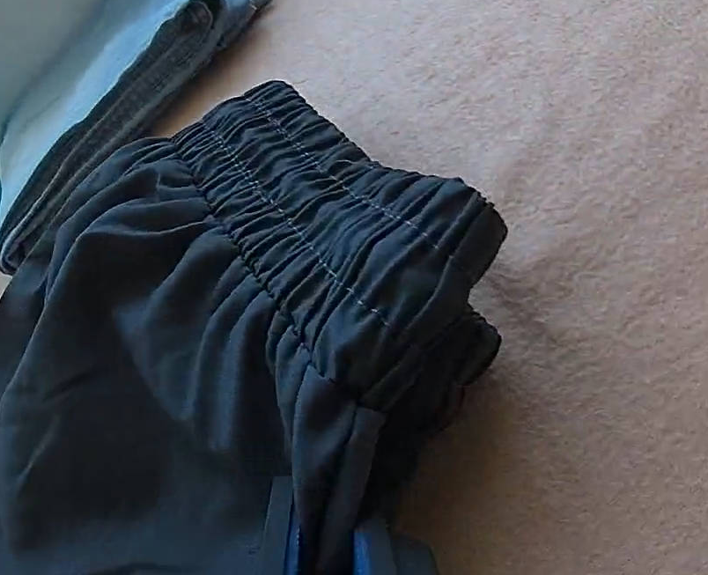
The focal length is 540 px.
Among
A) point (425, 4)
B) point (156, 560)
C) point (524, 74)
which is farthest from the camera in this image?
point (425, 4)

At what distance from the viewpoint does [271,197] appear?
0.149 meters

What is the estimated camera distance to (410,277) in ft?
0.365

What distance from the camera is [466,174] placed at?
6.82 inches

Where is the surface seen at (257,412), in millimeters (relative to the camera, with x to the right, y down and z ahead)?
(-23, 30, 127)

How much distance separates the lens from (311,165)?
150mm

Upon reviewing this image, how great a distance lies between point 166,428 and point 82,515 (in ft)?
0.143

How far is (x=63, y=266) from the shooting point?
0.538 ft

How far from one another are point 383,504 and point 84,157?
28.5 centimetres

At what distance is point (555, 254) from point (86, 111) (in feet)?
0.939

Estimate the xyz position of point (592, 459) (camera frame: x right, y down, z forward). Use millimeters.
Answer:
(56, 38, 113)

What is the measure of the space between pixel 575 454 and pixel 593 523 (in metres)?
0.017

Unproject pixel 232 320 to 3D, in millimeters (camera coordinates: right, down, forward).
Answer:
(-30, 8, 134)

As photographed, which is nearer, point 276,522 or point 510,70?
point 276,522

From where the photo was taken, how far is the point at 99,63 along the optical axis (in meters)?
0.366

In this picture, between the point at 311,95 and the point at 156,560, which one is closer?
the point at 156,560

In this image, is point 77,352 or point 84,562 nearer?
point 84,562

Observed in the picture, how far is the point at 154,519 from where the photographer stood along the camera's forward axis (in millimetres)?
138

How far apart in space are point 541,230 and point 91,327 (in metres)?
0.142

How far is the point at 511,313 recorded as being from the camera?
142 millimetres

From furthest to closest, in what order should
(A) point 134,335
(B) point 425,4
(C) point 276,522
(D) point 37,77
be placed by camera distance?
(D) point 37,77
(B) point 425,4
(A) point 134,335
(C) point 276,522

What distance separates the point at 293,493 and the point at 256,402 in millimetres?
29

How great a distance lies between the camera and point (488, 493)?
122 mm
